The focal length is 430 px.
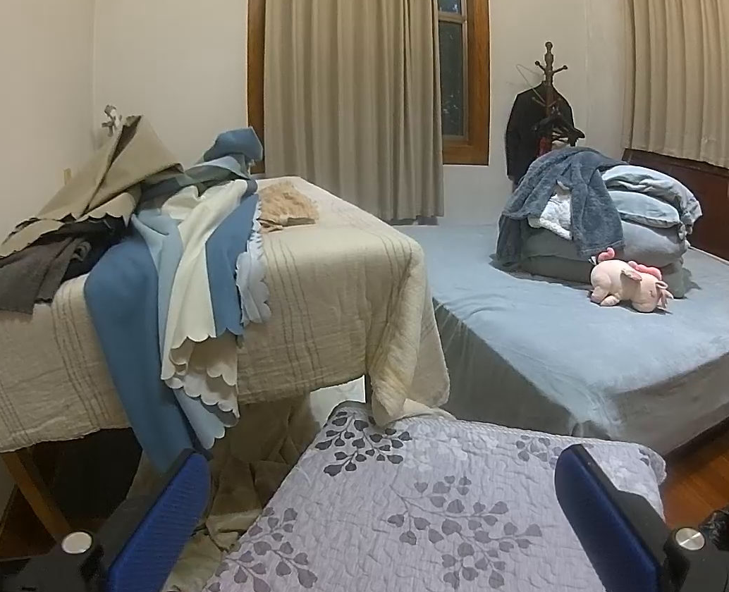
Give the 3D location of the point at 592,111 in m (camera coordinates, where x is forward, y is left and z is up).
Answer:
(2.829, -1.761, 1.484)

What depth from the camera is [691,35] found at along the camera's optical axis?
177.9cm

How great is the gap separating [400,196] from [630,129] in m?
1.782

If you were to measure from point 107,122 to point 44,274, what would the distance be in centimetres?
194.8

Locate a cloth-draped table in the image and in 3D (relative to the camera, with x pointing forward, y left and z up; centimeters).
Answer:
(306, 316), at (72.8, 9.9, -3.4)

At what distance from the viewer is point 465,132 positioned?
113.39 inches

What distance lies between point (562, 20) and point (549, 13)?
127mm

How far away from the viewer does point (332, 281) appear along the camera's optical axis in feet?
2.365

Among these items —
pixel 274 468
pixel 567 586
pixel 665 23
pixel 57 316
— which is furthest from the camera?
pixel 665 23

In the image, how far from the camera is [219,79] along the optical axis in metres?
2.255

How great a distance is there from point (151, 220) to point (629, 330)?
128.8 cm

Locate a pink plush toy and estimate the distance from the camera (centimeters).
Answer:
(629, 285), 128.0 centimeters

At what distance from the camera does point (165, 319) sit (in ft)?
1.952

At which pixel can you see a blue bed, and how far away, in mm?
[594, 338], 1083 mm

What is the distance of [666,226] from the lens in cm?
132.4

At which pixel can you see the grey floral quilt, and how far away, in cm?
(404, 565), 46.0 cm

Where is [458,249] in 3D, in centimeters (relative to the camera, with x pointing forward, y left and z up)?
(201.8, -44.6, 22.6)

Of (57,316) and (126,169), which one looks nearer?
(57,316)

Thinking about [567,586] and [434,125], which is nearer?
[567,586]

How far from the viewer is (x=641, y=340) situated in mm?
1060

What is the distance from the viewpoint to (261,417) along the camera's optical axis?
151.3cm
